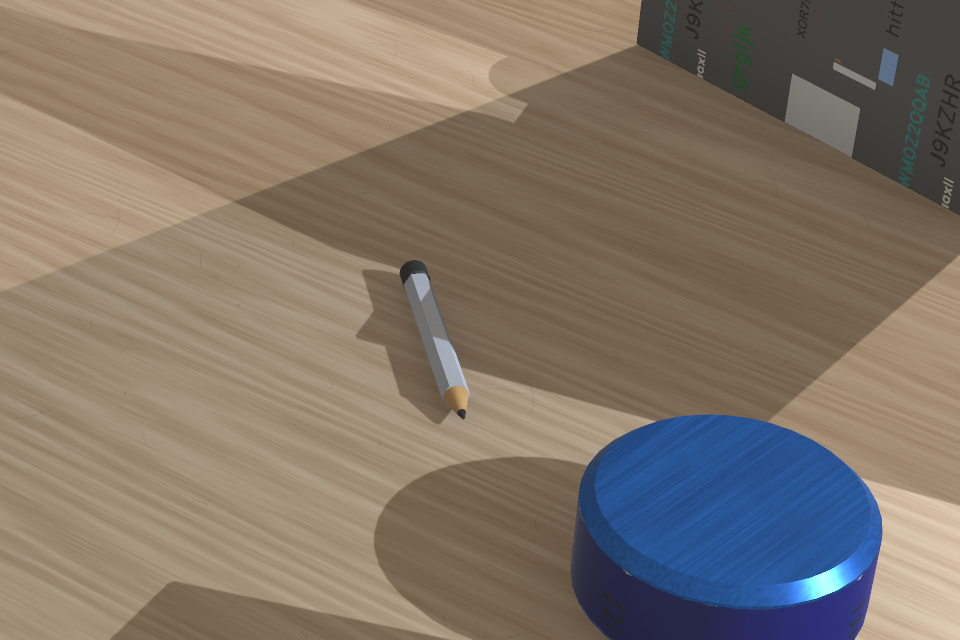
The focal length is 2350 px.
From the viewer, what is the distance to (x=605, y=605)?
0.644 m

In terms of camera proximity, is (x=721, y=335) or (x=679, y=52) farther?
(x=679, y=52)

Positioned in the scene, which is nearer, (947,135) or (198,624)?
(198,624)

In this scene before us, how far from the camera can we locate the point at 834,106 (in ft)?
2.918

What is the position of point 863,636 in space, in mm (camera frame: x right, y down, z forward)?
(108, 89, 662)

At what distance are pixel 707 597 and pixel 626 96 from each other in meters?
0.341

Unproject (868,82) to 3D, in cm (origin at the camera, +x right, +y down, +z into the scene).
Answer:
(14.4, -8.8, 87.2)

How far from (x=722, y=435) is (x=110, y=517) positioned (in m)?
0.179

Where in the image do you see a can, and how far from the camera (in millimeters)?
(723, 535), 639 millimeters

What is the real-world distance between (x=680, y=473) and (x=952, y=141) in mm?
247

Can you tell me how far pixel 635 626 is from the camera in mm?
637

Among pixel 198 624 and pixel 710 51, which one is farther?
pixel 710 51

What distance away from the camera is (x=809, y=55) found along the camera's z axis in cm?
89.0

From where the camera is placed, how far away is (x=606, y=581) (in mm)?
640

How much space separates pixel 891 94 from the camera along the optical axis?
866mm

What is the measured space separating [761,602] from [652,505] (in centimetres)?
4.4

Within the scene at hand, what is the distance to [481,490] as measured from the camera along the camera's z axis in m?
0.706

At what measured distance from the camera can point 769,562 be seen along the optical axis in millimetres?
631
